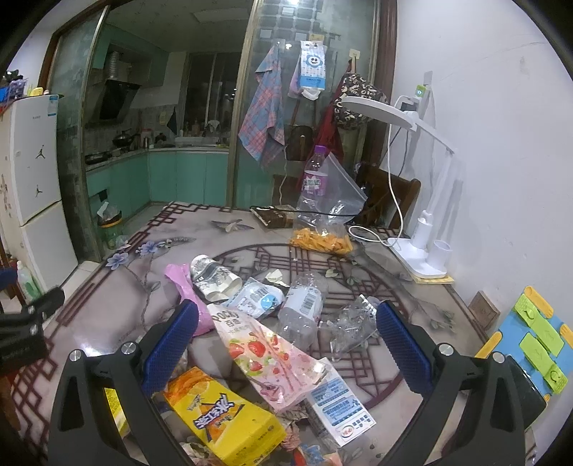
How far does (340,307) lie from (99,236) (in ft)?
6.574

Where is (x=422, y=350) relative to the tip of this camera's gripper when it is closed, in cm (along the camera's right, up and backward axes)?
(5.1, -0.5, 6.3)

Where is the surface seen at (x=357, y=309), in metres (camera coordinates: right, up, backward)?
(0.118, -0.112, -0.343)

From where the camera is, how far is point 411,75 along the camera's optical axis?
66.6 cm

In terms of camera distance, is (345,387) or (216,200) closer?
(345,387)

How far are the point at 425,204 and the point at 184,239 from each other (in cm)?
78.9

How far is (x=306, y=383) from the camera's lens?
0.189 metres

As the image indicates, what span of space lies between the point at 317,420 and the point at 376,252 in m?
0.510

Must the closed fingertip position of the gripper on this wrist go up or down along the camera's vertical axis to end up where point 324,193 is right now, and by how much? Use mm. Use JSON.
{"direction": "up", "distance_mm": 166}

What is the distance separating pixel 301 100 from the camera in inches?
37.75

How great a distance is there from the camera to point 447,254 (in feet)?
1.636

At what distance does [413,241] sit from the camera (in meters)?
0.612

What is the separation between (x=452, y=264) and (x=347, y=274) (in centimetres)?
35.0

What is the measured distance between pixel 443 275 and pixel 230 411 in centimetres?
60.8

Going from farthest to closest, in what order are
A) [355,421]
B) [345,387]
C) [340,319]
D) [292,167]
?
[292,167] → [340,319] → [345,387] → [355,421]

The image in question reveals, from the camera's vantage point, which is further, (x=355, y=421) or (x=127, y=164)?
(x=127, y=164)

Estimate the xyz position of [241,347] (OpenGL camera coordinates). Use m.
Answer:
(-0.048, -0.111, -0.211)

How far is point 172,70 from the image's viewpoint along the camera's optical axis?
2145 mm

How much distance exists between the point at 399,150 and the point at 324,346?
91.5cm

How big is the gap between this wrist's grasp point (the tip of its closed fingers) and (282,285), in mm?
249

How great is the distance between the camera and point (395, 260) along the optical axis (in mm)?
576

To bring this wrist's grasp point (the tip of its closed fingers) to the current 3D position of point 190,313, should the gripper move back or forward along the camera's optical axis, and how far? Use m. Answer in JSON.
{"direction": "back", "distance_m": 0.032}

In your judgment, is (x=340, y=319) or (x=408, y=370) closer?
(x=408, y=370)

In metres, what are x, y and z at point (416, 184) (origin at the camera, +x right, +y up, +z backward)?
(0.484, 0.214, -0.705)

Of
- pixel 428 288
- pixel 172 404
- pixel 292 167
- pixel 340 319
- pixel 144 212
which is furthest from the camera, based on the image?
pixel 144 212

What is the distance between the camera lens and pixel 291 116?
0.992m

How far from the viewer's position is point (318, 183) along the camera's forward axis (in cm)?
55.1
